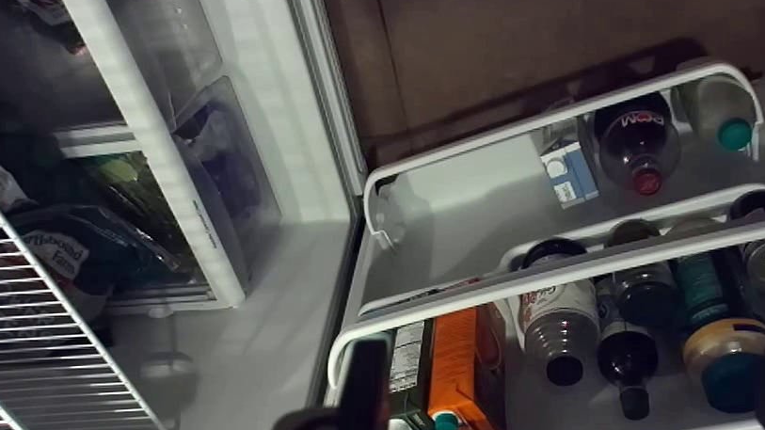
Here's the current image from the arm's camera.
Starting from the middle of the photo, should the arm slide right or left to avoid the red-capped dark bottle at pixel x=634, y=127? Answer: Left
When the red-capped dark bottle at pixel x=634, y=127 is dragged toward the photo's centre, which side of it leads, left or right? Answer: Left
